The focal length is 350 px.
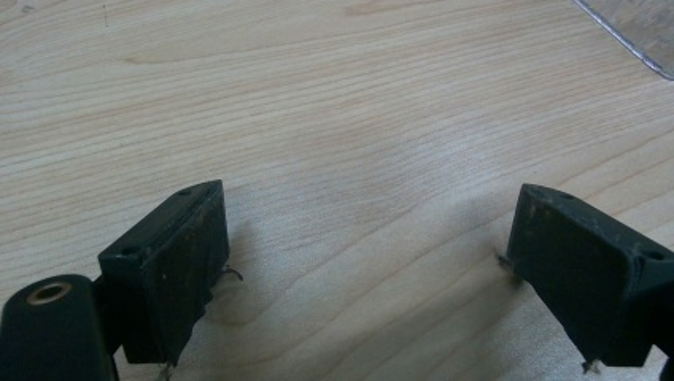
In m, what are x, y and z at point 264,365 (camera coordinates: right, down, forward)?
(-0.018, 0.044, 0.086)

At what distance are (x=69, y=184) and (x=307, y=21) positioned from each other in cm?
10.7

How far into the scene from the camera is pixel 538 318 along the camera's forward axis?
9.2cm

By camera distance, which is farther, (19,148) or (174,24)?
(174,24)

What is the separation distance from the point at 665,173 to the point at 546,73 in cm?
5.2

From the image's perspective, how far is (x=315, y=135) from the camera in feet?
0.39

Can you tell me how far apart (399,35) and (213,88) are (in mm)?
77

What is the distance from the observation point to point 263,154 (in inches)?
4.49

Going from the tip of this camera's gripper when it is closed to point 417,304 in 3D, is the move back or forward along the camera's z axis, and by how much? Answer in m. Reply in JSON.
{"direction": "back", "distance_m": 0.019}

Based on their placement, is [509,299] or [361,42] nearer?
[509,299]

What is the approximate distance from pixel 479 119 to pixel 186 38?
0.388ft

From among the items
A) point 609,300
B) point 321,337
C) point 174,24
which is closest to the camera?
point 609,300

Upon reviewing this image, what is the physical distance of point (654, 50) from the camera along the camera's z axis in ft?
0.45

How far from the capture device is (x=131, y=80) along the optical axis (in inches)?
5.05

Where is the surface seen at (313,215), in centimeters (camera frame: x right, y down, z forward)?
(-0.6, 0.8, 10.5)

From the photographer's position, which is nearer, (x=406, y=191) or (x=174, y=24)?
(x=406, y=191)

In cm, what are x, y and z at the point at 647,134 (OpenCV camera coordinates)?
(11.0, -2.0, 12.1)

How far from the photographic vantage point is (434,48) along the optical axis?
0.454 ft

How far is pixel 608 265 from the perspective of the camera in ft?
0.20

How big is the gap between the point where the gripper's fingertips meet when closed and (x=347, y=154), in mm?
20

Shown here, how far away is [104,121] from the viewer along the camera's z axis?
119 millimetres

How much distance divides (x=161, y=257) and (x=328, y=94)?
0.281 feet

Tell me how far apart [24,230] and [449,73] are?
150mm

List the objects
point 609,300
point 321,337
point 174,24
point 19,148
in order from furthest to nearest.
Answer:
point 174,24 → point 19,148 → point 321,337 → point 609,300

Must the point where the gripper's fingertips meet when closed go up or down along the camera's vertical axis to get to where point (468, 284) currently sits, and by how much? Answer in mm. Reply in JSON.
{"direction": "down", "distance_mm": 20}

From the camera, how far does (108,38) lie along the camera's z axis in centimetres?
13.8

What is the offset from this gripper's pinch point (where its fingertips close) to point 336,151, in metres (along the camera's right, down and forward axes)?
(-0.010, -0.019, 0.003)
